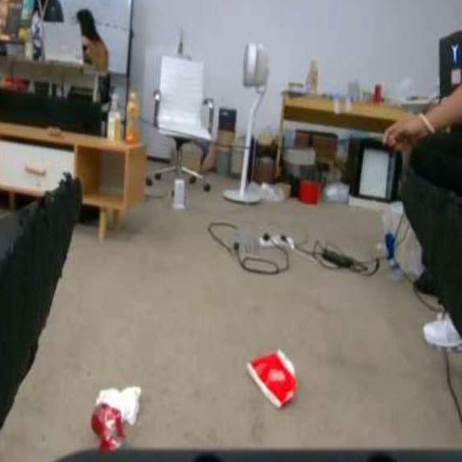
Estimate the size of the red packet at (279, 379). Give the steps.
Real size ≈ 13.9 cm
Opposite edges: (262, 357), (292, 397)
Size in the image = √((292 - 262)² + (397 - 357)²) = 50 px
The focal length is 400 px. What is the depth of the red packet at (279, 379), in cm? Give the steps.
Depth = focal length × real size / size in the image = 400 × 13.9 / 50 = 111.2 cm
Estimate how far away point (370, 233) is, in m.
2.886
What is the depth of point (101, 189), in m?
2.329
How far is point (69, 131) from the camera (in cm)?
232.0
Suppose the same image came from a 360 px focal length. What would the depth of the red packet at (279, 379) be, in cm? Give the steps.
Depth = focal length × real size / size in the image = 360 × 13.9 / 50 = 100.1 cm
